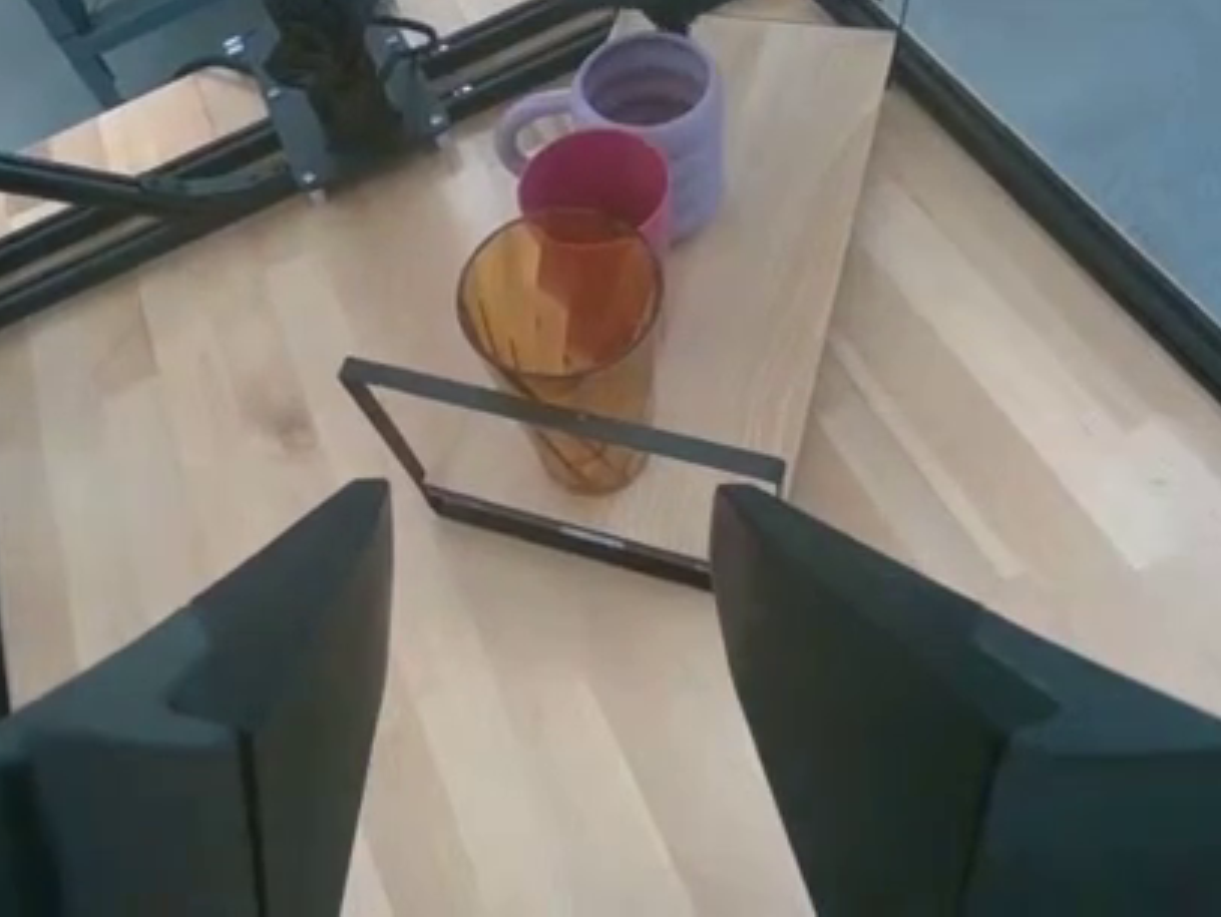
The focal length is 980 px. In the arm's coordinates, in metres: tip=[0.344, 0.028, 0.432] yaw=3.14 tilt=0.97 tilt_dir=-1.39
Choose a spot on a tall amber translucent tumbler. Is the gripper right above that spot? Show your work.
Tall amber translucent tumbler: at (557, 296)
Where the gripper would land: (724, 910)
Offset right in the image ≈ -0.040 m
Offset up in the image ≈ 0.261 m
Image right, in the arm's axes = (cos(yaw), sin(yaw)) = (cos(3.14), sin(3.14)) = (-1.000, 0.002)
Image up, in the arm's axes = (-sin(yaw), cos(yaw)) = (-0.002, -1.000)
Move = offset right * image right + offset up * image up = -0.040 * (-1.000, 0.002) + 0.261 * (-0.002, -1.000) = (0.039, -0.261) m
Goal = tip + move = (0.344, 0.028) + (0.039, -0.261) = (0.383, -0.233) m
Distance to move = sqrt(0.039^2 + (-0.261)^2) = 0.264 m
Lined up (within 0.02 m)? 0.264 >= 0.02, so no
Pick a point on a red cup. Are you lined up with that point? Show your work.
Red cup: at (599, 169)
Where the gripper would land: (724, 910)
Offset right in the image ≈ -0.013 m
Offset up in the image ≈ 0.332 m
Image right, in the arm's axes = (cos(yaw), sin(yaw)) = (cos(3.14), sin(3.14)) = (-1.000, 0.002)
Image up, in the arm's axes = (-sin(yaw), cos(yaw)) = (-0.002, -1.000)
Move = offset right * image right + offset up * image up = -0.013 * (-1.000, 0.002) + 0.332 * (-0.002, -1.000) = (0.012, -0.332) m
Goal = tip + move = (0.344, 0.028) + (0.012, -0.332) = (0.356, -0.304) m
Distance to move = sqrt(0.012^2 + (-0.332)^2) = 0.332 m
Lined up (within 0.02 m)? 0.332 >= 0.02, so no
